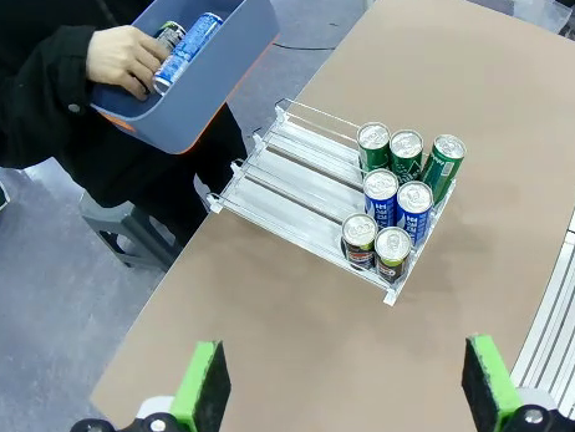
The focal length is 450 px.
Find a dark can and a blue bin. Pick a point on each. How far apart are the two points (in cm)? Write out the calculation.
Dark can: at (392, 242), depth ≈ 62.2 cm
Blue bin: at (168, 122), depth ≈ 55.2 cm
Offset across the image ≈ 33.9 cm
Depth offset = 62.2 − 55.2 = 7.0 cm
Straight-line distance = √(offset across the image² + depth offset²) = √(33.9² + 7.0²) = 34.6 cm
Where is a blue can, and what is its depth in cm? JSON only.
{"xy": [174, 66], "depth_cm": 58.3}
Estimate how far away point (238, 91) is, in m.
2.157
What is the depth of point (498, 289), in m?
0.703
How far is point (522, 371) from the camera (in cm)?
75.5
